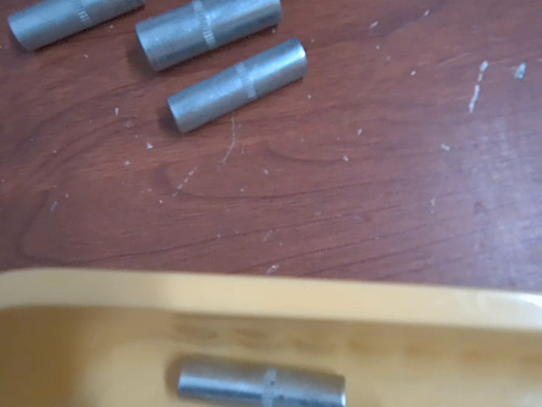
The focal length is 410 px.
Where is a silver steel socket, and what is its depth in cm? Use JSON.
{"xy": [211, 98], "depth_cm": 13.5}
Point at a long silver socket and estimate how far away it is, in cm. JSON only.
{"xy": [93, 2], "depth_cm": 14.4}
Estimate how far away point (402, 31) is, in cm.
14.0
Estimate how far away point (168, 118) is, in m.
0.142
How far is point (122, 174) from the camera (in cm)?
14.0
